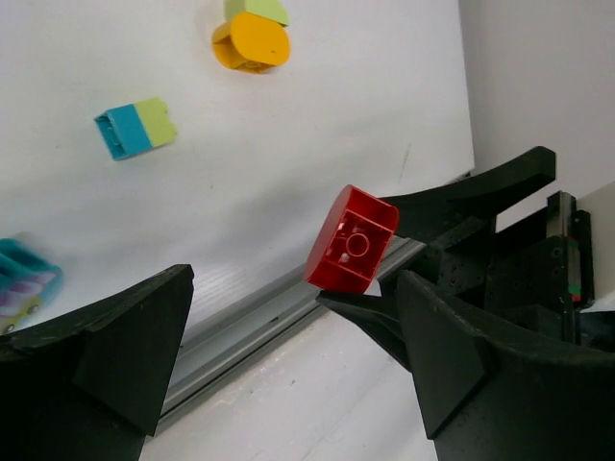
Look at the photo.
From this camera angle, which side of the teal-and-lime brick at (133, 129) should you search to find the red half-round plastic brick at (359, 226): right or left?
Options: left | right
=> right
If the teal-and-lime brick at (133, 129) were shoved straight toward the red half-round plastic brick at (359, 226), which way would it slide in the camera's view, left or right?
Options: right | left
=> right
If a horizontal line swept down the image from its top edge, which would it touch first, the red half-round plastic brick at (359, 226) or the teal-and-lime brick at (133, 129)?
Options: the teal-and-lime brick | the red half-round plastic brick
=> the teal-and-lime brick
